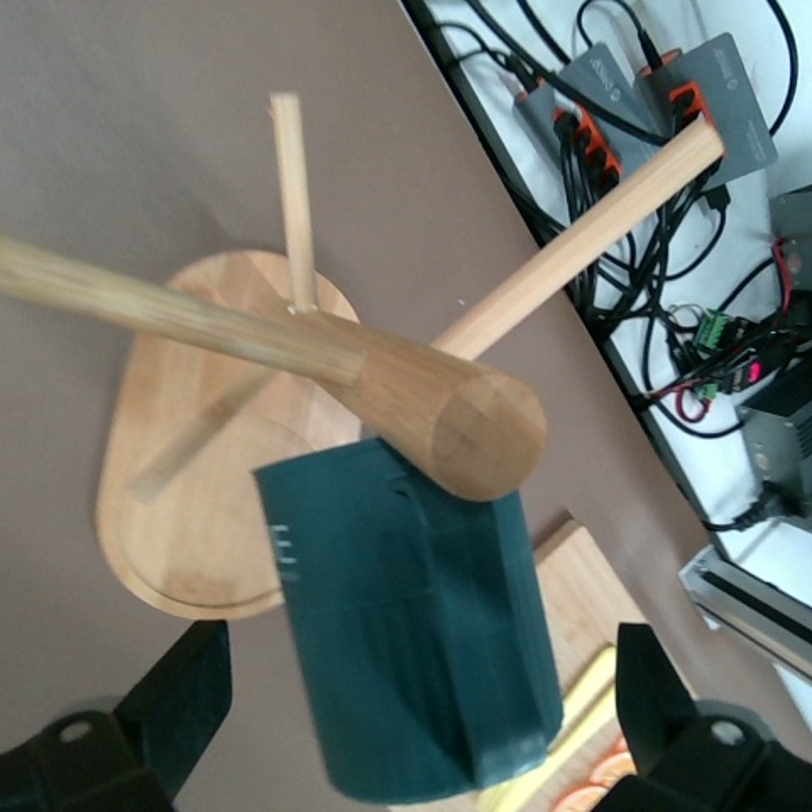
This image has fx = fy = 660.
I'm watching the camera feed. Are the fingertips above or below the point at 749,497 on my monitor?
Below.
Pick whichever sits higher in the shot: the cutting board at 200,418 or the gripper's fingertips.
The cutting board at 200,418.
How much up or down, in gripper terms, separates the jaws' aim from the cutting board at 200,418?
41mm up.
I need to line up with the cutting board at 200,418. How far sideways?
138mm left.
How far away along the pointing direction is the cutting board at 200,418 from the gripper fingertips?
208mm.
